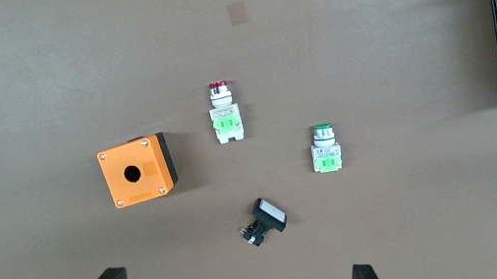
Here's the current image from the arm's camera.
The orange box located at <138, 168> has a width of 8.7 cm.
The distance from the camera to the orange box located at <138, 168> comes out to 48.1 cm.
